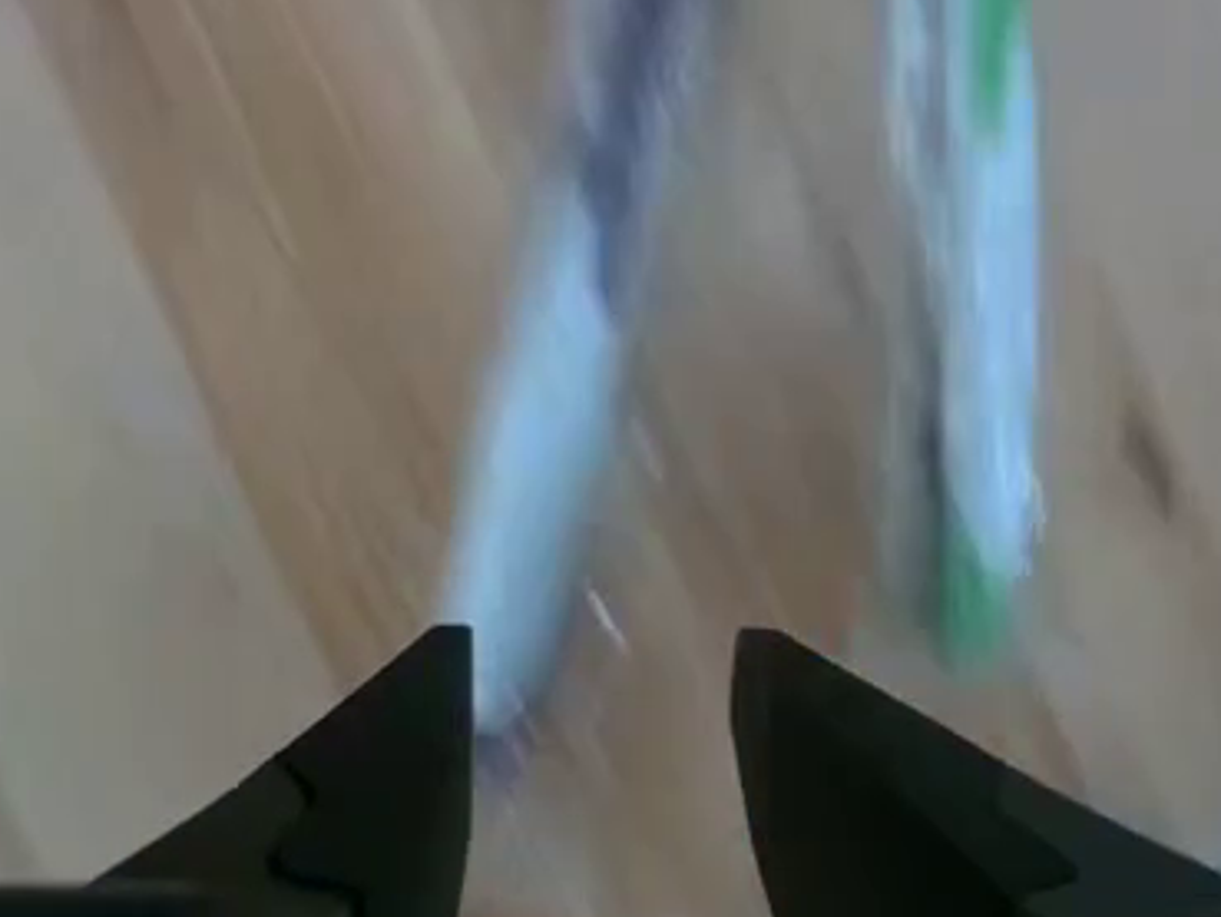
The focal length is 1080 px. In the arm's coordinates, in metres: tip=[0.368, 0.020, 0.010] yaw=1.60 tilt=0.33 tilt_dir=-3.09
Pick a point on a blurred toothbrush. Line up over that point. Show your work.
Blurred toothbrush: at (554, 455)
Where the gripper would land: (592, 633)
Error right in the picture ≈ -0.004 m
Error up in the picture ≈ 0.021 m
Picture right, in the arm's axes = (cos(yaw), sin(yaw)) = (cos(1.60), sin(1.60)) = (-0.029, 1.000)
Picture up, in the arm's axes = (-sin(yaw), cos(yaw)) = (-1.000, -0.029)
Move = error right × picture right + error up × picture up = -0.004 × (-0.029, 1.000) + 0.021 × (-1.000, -0.029) = (-0.021, -0.005) m
New position = tip + move = (0.368, 0.020) + (-0.021, -0.005) = (0.347, 0.015) m
Length of the move = √((-0.021)² + (-0.005)²) = 0.022 m
Already lined up (within 0.02 m)? 0.022 ≥ 0.02, so no
